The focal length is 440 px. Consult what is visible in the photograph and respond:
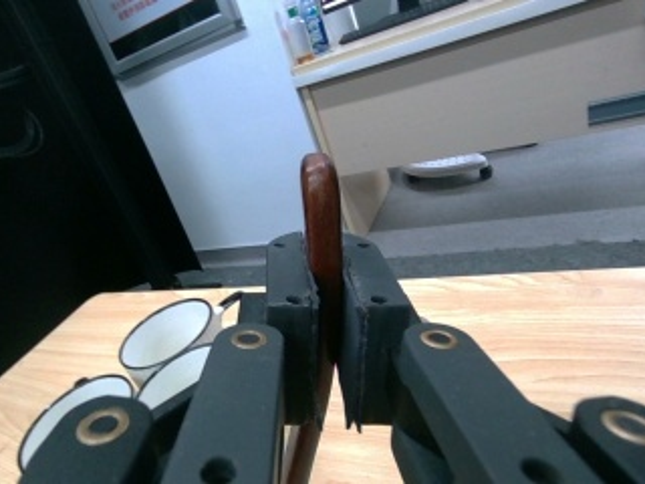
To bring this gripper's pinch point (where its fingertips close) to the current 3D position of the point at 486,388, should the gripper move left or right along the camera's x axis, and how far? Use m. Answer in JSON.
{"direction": "right", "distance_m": 0.024}

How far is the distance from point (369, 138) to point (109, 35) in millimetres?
1043

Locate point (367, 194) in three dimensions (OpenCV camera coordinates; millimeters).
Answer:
(185, -200, 1874)

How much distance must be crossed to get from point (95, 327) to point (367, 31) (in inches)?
52.25

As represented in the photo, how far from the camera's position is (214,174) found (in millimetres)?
1771

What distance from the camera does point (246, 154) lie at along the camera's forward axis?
167.4 cm

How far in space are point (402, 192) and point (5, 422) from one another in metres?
1.789

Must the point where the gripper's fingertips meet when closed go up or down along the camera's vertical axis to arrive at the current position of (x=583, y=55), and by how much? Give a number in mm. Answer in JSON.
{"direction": "up", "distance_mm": 486}

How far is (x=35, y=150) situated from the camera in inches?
55.95

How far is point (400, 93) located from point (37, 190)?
126.1cm

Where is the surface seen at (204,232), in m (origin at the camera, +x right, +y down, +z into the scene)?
(-0.542, -0.042, 1.962)

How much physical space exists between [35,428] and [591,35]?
4.567 ft

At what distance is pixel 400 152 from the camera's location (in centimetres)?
149.3

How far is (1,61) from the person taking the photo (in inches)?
51.55

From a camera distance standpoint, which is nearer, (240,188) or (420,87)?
(420,87)

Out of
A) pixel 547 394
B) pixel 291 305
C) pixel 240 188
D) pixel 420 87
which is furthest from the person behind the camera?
pixel 240 188

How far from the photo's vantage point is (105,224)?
164.4 cm

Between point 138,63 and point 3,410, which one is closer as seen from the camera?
point 3,410

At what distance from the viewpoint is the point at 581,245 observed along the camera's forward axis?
1365mm

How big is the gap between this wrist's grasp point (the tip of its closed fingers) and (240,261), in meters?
1.883

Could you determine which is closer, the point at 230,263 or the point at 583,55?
the point at 583,55

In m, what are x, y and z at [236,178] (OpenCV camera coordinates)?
(-0.349, -0.257, 1.745)

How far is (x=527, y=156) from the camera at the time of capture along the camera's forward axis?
196.6cm

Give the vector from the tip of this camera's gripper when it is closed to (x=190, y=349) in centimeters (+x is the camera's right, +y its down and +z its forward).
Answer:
(-10.0, 7.7, 21.6)

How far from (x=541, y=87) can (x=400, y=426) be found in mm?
1395

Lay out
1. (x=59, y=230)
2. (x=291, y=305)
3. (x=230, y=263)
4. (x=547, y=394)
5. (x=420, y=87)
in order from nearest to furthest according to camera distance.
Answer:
(x=291, y=305) → (x=547, y=394) → (x=420, y=87) → (x=59, y=230) → (x=230, y=263)

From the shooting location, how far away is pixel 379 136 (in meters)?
1.484
